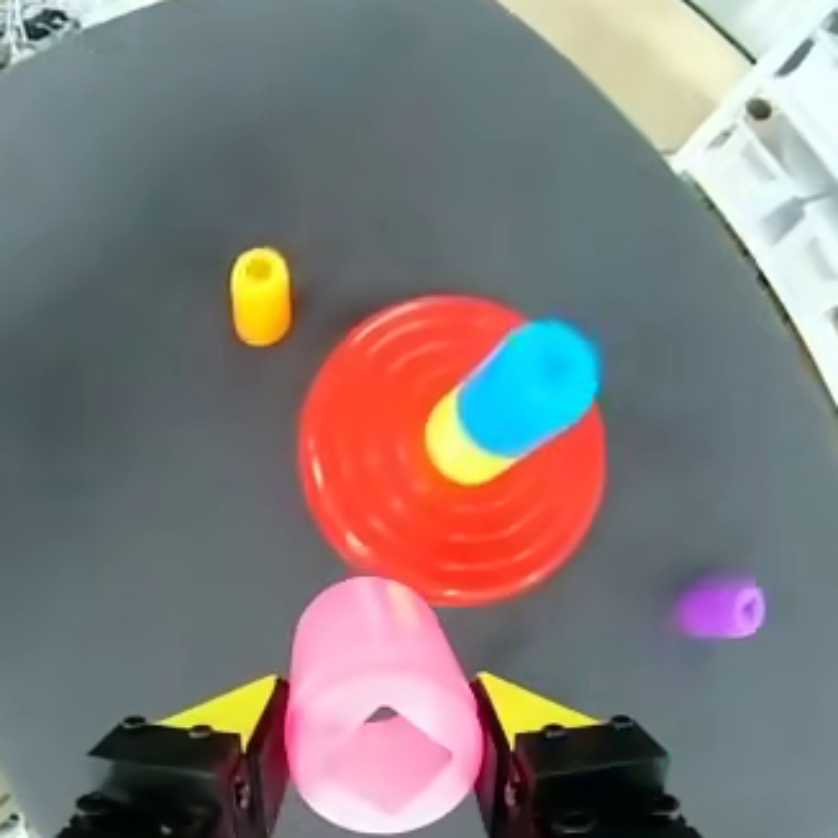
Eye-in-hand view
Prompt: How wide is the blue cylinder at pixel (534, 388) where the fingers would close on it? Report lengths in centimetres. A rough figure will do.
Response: 4

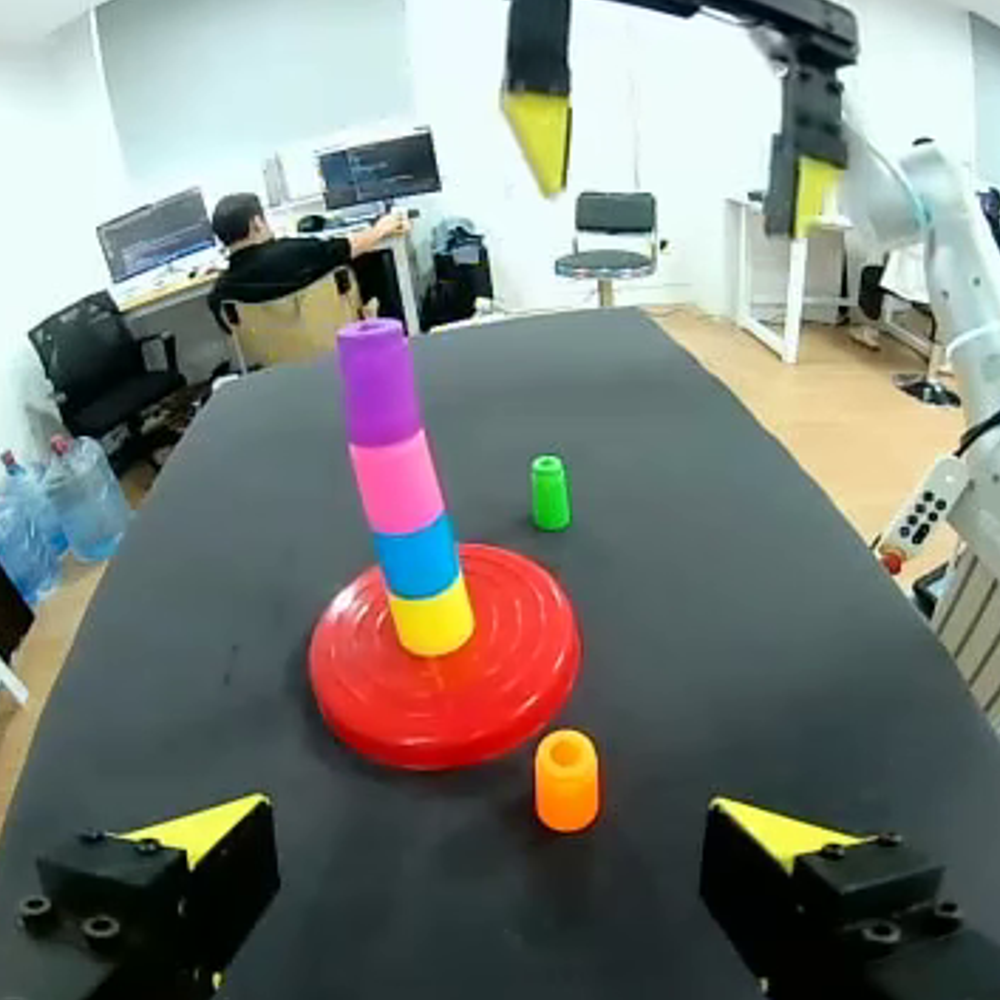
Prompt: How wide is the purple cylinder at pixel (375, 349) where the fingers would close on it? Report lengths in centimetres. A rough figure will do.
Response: 3

